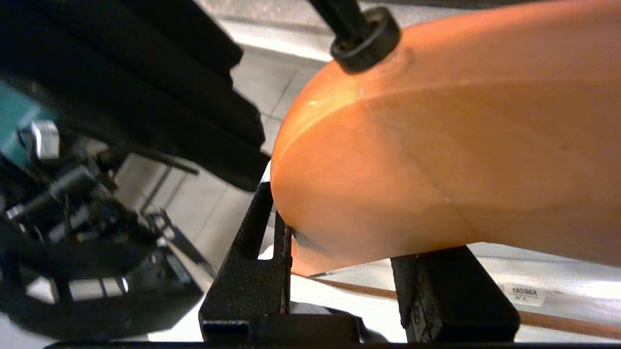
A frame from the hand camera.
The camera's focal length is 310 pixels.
Give the 3D distance separating pixel 311,38 and pixel 253,73. (in cm) Answer in a sentence.
It comes to 58.7 cm.

Which of the two, pixel 253,73 or pixel 311,38, is further from the camera? Answer in a sentence.
Pixel 253,73 is the more distant one.

